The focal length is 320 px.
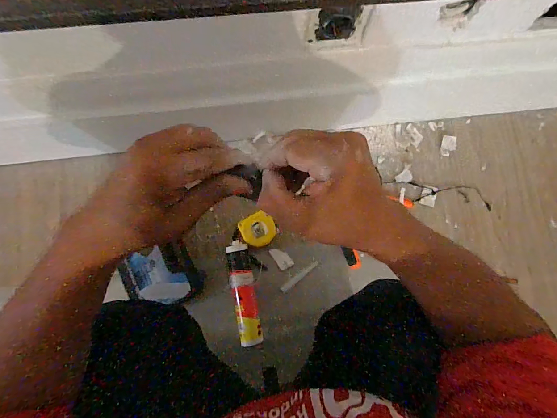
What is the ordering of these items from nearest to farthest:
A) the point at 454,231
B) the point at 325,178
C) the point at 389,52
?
the point at 325,178
the point at 389,52
the point at 454,231

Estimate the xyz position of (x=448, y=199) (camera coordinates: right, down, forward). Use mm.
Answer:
(414, -22, 755)

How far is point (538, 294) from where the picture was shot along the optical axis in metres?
0.77

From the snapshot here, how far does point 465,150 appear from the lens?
2.520ft

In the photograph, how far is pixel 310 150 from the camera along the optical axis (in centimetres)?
23.0

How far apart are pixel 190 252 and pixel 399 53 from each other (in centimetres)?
54.7

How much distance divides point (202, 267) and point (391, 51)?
543 millimetres

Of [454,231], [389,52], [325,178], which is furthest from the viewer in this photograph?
[454,231]

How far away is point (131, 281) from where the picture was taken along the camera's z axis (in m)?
0.66

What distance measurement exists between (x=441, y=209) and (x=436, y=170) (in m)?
0.10

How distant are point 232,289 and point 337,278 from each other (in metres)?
0.23

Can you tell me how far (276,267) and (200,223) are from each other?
0.20 meters

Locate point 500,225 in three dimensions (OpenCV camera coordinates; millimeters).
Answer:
(549, 40, 761)

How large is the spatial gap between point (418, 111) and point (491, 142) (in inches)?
8.34

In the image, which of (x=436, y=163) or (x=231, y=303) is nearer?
(x=231, y=303)

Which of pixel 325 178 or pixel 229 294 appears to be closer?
pixel 325 178

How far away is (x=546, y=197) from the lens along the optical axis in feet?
2.54

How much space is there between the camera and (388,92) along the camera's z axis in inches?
25.39

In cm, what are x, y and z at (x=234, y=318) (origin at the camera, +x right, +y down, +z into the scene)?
(-9.3, 23.4, 67.6)

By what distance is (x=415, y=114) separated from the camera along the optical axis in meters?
0.78

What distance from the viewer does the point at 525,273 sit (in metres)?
0.76

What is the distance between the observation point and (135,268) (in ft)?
2.13

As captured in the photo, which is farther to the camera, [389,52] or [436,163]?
[436,163]
